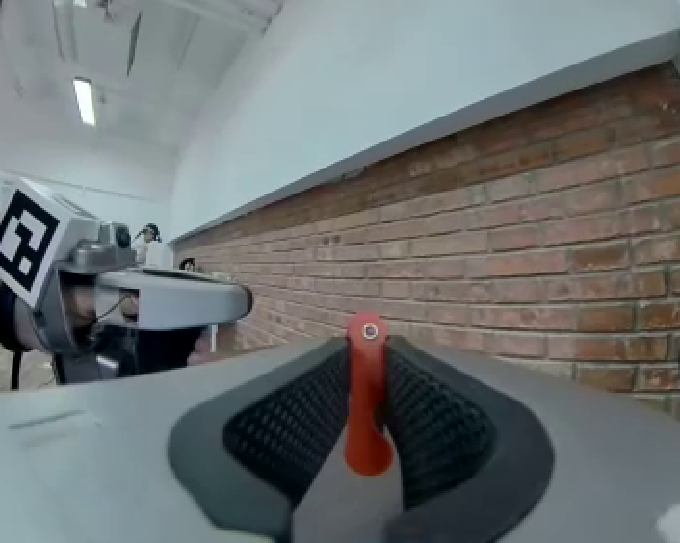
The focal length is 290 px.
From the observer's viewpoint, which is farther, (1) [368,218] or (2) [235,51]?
(2) [235,51]

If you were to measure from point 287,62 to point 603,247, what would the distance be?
4.781 feet

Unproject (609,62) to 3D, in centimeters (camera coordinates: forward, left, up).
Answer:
(28.1, -45.8, 32.2)

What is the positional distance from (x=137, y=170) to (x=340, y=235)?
4.627 m

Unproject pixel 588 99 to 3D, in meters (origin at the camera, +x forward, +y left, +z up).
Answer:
(0.384, -0.496, 0.312)

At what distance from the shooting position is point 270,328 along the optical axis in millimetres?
1462

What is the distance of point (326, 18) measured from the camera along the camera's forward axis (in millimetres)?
912

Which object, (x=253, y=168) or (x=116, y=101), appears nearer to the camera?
(x=253, y=168)

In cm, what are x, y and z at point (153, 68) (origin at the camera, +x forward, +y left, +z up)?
(237.4, 212.2, 205.0)

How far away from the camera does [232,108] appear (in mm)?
1886

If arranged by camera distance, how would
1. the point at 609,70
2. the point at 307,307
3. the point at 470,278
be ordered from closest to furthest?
1. the point at 609,70
2. the point at 470,278
3. the point at 307,307

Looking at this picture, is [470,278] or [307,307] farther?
[307,307]

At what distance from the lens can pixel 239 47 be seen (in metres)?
2.049

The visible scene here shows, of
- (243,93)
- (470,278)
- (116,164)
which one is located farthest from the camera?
(116,164)

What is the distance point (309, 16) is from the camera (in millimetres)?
1039

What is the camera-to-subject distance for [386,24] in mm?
646

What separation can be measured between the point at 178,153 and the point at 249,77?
3.444 metres

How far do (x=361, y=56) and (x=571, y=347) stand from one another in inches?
37.42

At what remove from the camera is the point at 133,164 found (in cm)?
394.2

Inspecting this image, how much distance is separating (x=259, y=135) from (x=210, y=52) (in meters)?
1.818

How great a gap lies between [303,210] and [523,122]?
919 millimetres

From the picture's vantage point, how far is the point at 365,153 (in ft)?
2.485

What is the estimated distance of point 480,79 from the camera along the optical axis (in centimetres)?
45.2
